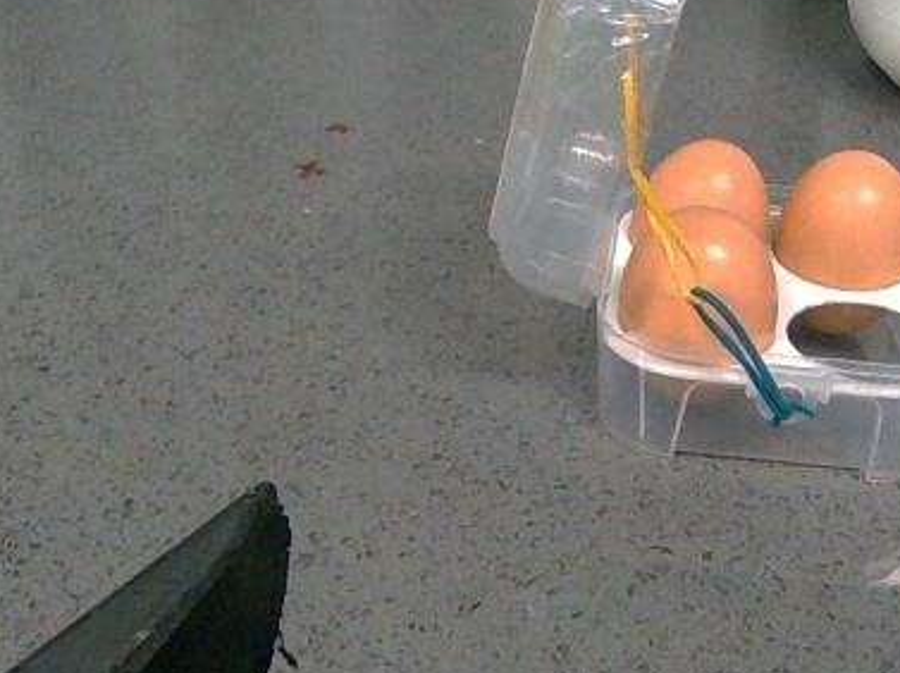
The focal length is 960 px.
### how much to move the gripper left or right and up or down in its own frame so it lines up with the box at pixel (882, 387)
Right: 64 millimeters, then down: 64 millimeters

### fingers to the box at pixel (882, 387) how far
Approximately 151 millimeters

